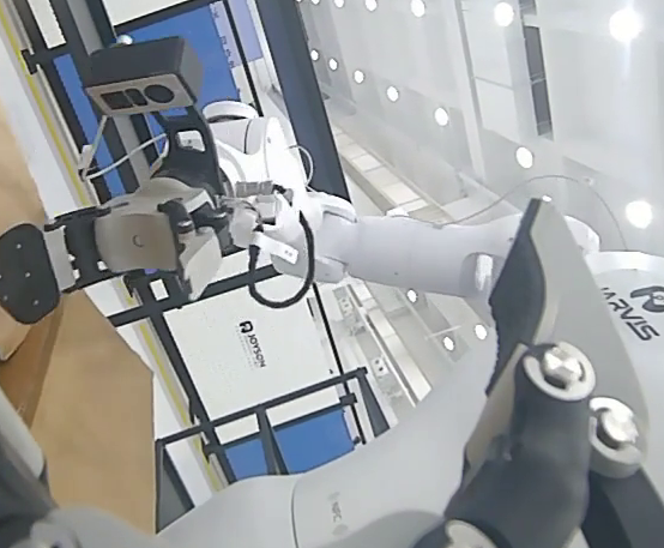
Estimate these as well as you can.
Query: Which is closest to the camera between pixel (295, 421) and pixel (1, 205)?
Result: Of pixel (295, 421) and pixel (1, 205), the camera is closer to pixel (1, 205).
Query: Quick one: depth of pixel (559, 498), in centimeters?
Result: Pixel (559, 498) sits 7.1cm from the camera.
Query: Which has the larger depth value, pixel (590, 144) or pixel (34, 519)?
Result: Of pixel (590, 144) and pixel (34, 519), the more remote from the camera is pixel (590, 144).
